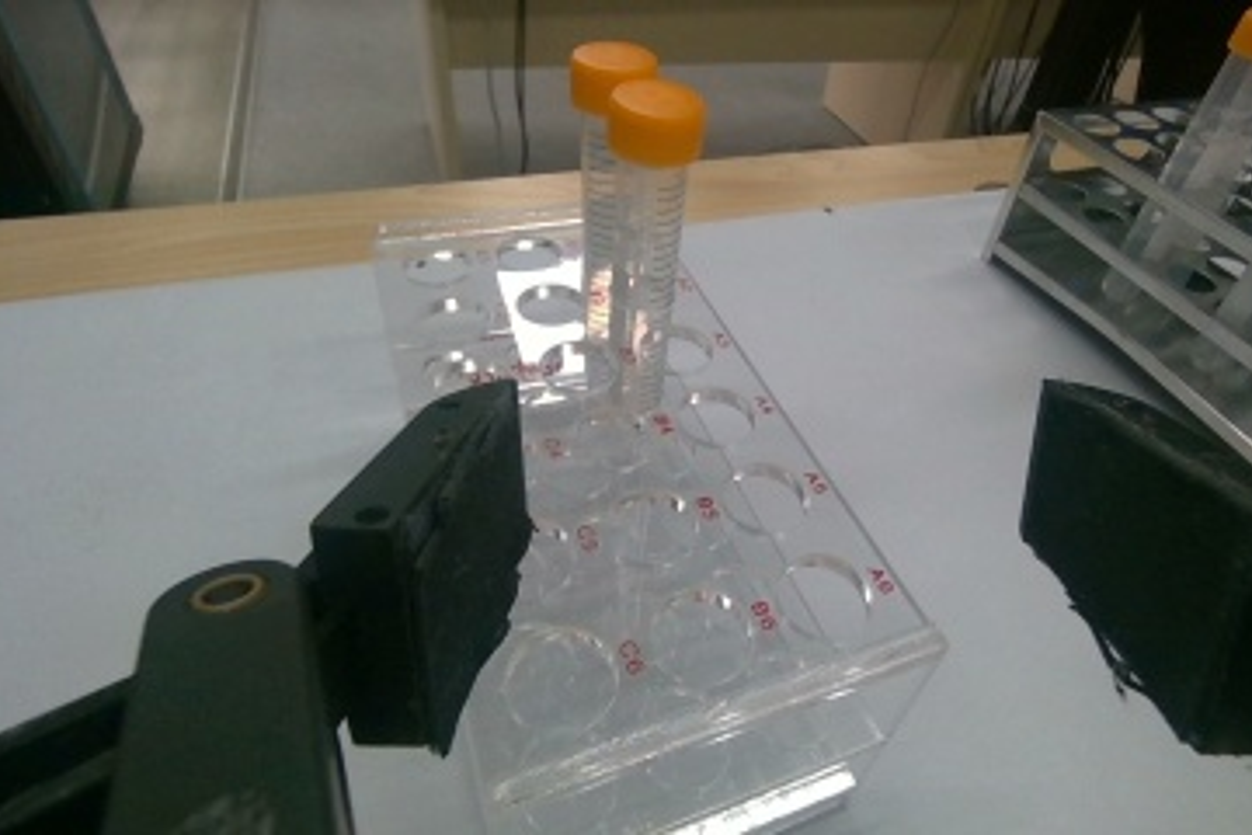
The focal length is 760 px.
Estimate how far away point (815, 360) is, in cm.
29.6
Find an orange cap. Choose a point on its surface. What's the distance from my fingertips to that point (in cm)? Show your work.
Where the fingertips would meet: at (765, 430), depth ≈ 11.2 cm
Orange cap: at (655, 113), depth ≈ 15.6 cm
Ahead = object depth − fingertip depth = 15.6 − 11.2 = 4.4 cm
Right of the fingertips ≈ -1.9 cm
Down from the fingertips ≈ -6.5 cm
Straight-line distance = √(ahead² + right² + down²) = √(4.4² + (-1.9)² + (-6.5)²) = 8.1 cm
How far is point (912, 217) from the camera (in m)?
0.39
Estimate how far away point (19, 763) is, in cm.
5.6
